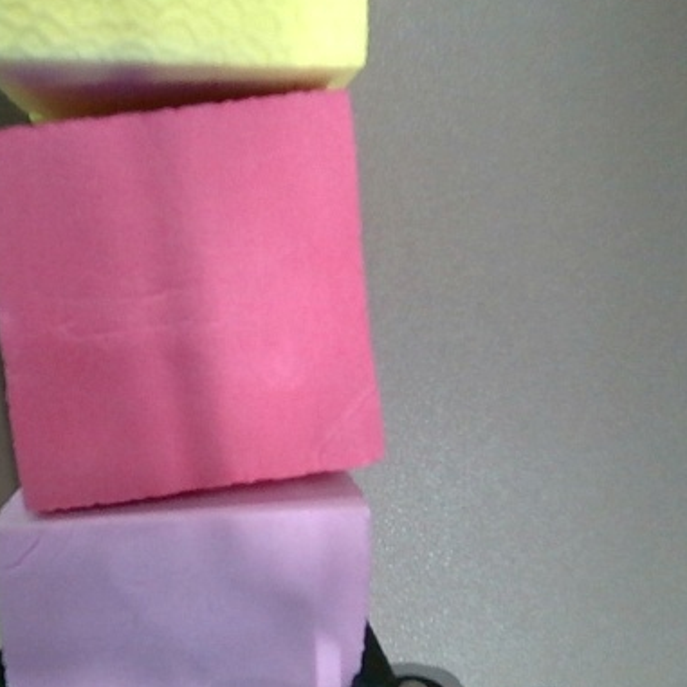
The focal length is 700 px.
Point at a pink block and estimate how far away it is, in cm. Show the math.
Position in the image: (177, 264)
Endpoints: (156, 113), (204, 487)
Span in the image = √((204 − 156)² + (487 − 113)²) = 377 px
Physical span ≈ 5.8 cm
Distance = focal length × physical span ÷ span in the image = 700 × 5.8 ÷ 377 = 10.8 cm
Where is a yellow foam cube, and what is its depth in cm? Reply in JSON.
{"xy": [82, 20], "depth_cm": 10.8}
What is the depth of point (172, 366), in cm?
10.9
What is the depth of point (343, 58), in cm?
11.1
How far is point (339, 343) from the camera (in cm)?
11.1
